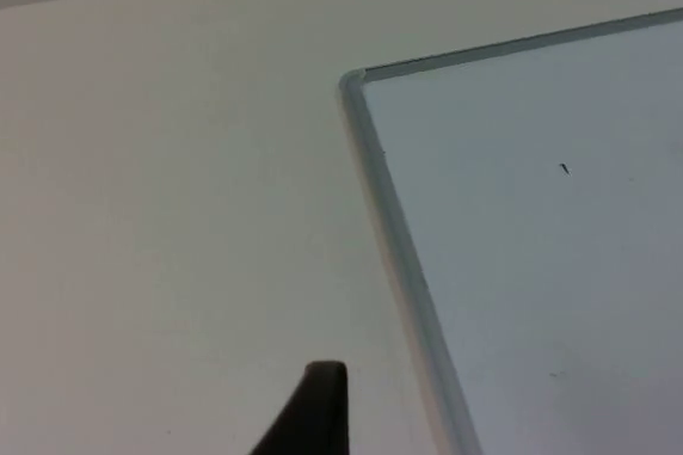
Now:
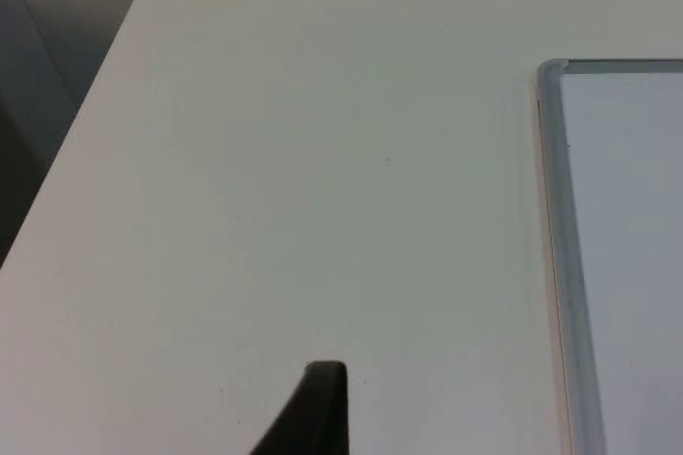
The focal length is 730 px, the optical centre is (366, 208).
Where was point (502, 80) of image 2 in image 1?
[307, 100]
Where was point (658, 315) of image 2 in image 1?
[497, 296]
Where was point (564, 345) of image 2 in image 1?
[419, 349]
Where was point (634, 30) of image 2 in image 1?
[420, 29]
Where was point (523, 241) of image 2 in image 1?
[361, 255]
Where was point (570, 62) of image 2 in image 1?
[367, 71]
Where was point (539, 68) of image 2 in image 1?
[340, 82]
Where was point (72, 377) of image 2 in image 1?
out of view
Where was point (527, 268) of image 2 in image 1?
[369, 281]
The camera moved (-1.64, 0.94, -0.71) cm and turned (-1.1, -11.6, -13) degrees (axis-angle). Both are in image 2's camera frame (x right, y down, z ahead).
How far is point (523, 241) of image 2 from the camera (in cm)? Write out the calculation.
Same point in image 1: (361, 255)
Lens distortion: small
Corrected for the turn = (361, 255) rotated by (1.1, 11.6, 13) degrees = (500, 256)
Disparity in x = 500 - 523 = -23 px
Pixels from centre = 500 - 366 = 134 px
Depth = (focal length × move right - pixels from centre × move ahead) / disparity = (730 × (-1.64) - 134 × (-0.71)) / (-23) = (-1197.2 - (-95.14)) / (-23) = -1102.06 / (-23) = 47.9 cm
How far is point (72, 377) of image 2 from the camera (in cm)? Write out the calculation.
Same point in image 1: out of view, so can't triangulate
Depth by eye ≈ 42.7 cm
